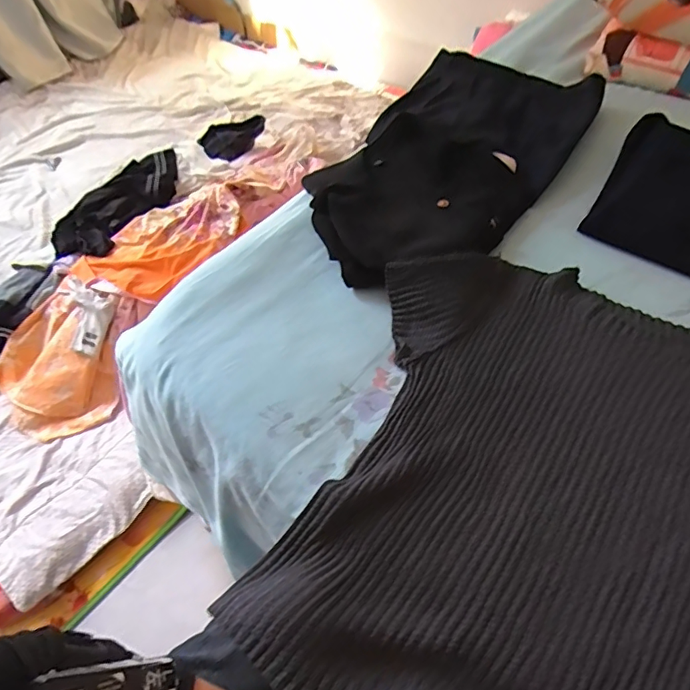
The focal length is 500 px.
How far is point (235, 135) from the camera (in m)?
1.477
